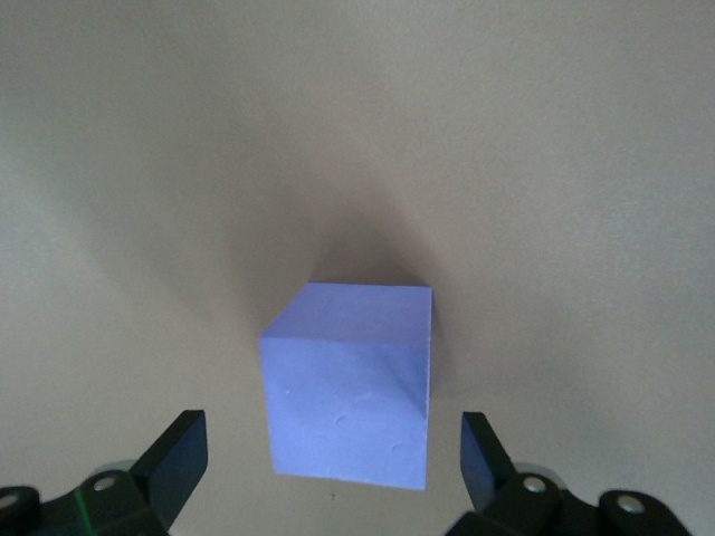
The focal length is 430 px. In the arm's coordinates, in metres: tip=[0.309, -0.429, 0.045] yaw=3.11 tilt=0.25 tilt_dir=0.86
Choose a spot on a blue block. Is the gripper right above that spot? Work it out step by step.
Blue block: pixel (346, 351)
Where the gripper would land: (333, 436)
Gap right in the image ≈ 0.009 m
Gap up in the image ≈ 0.041 m
Image right, in the arm's axes = (cos(yaw), sin(yaw)) = (cos(3.11), sin(3.11)) = (-1.000, 0.032)
Image up, in the arm's axes = (-sin(yaw), cos(yaw)) = (-0.032, -1.000)
Move = gap right × image right + gap up × image up = 0.009 × (-1.000, 0.032) + 0.041 × (-0.032, -1.000) = (-0.010, -0.041) m
New position = tip + move = (0.309, -0.429) + (-0.010, -0.041) = (0.299, -0.470) m
Length of the move = √((-0.010)² + (-0.041)²) = 0.042 m
Lined up (within 0.02 m)? 0.042 ≥ 0.02, so no
